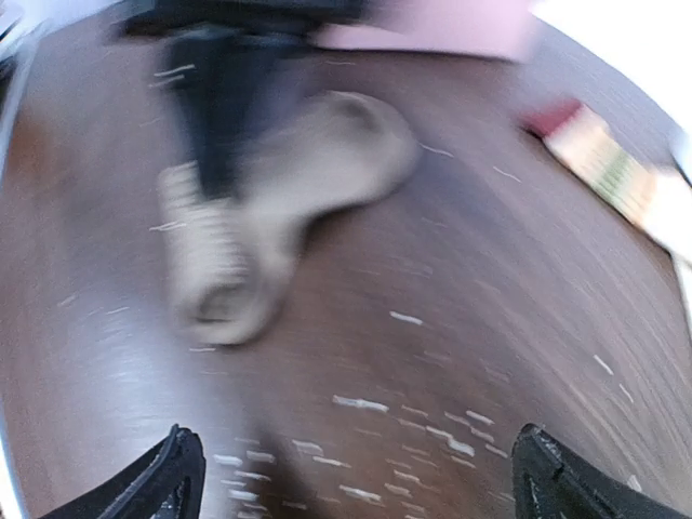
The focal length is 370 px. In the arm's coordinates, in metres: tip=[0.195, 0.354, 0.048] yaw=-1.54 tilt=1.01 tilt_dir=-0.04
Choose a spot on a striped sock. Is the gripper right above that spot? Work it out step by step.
Striped sock: at (652, 197)
Spot straight below the gripper: (346, 459)
Error right in the picture ≈ 0.240 m
Error up in the picture ≈ 0.154 m
Picture right, in the arm's axes = (cos(yaw), sin(yaw)) = (cos(-1.54), sin(-1.54)) = (0.031, -1.000)
Picture up, in the arm's axes = (-sin(yaw), cos(yaw)) = (1.000, 0.031)
Move = error right × picture right + error up × picture up = 0.240 × (0.031, -1.000) + 0.154 × (1.000, 0.031) = (0.161, -0.235) m
New position = tip + move = (0.195, 0.354) + (0.161, -0.235) = (0.356, 0.119) m
Distance to move = √(0.161² + (-0.235)²) = 0.285 m
Lined up (within 0.02 m)? 0.285 ≥ 0.02, so no
